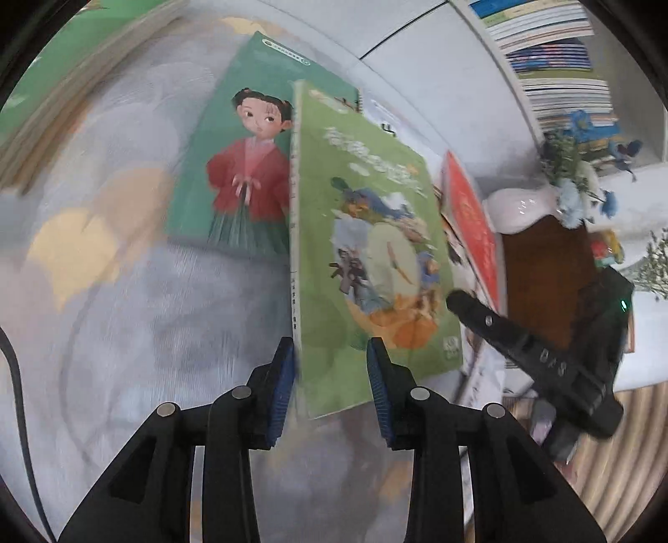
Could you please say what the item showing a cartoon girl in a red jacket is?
A teal book
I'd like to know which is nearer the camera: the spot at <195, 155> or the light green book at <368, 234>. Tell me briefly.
The spot at <195, 155> is closer.
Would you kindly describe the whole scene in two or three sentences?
Several illustrated books lie on a grey surface patterned with pale yellow and beige shapes, with black gripper fingers reaching in from the bottom edge. A light green book partly overlaps a teal one and a red and white item. In the background are white cabinets, a shelf of stacked books or magazines, and a pale vase with flowers.
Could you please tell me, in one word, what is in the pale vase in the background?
Flowers
